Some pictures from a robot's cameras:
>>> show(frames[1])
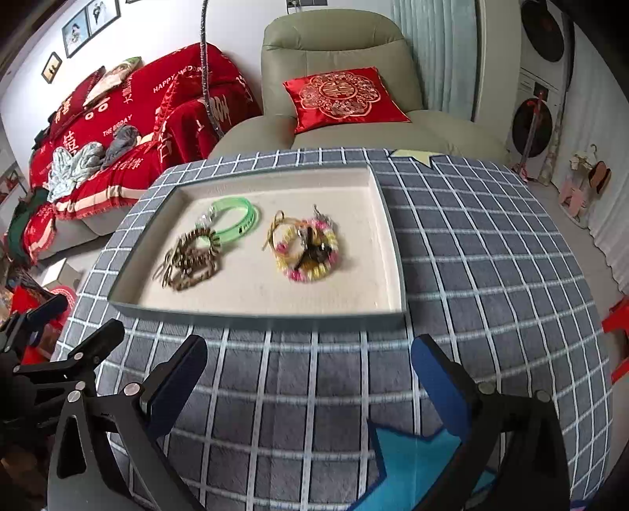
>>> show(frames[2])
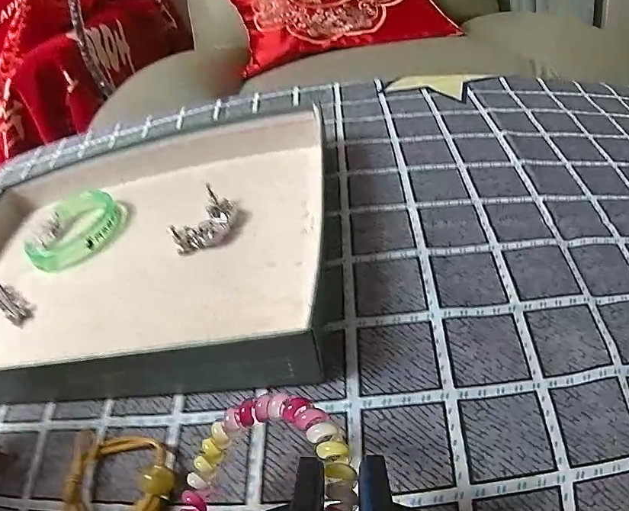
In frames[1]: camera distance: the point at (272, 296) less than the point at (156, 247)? yep
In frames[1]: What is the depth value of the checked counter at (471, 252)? 22.5 cm
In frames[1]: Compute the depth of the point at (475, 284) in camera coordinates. 20.0 cm
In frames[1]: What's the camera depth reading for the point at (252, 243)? 26.0 cm
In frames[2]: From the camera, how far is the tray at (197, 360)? 18.1 cm
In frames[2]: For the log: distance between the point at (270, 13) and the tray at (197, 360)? 87.5 cm
